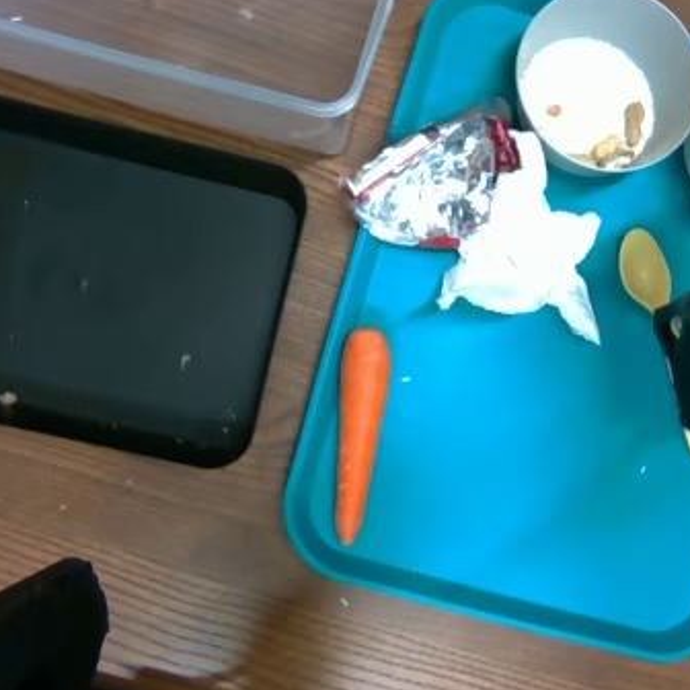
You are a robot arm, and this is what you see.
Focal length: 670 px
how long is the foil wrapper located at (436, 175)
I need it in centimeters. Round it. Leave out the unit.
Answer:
11
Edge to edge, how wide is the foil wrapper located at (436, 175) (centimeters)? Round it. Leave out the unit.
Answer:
7
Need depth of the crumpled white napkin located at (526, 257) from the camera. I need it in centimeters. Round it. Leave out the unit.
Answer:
42
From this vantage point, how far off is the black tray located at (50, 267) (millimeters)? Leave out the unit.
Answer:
420
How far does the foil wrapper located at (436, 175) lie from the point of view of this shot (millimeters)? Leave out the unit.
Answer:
411
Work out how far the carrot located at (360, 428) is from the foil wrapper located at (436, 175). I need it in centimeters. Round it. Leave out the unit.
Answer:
16
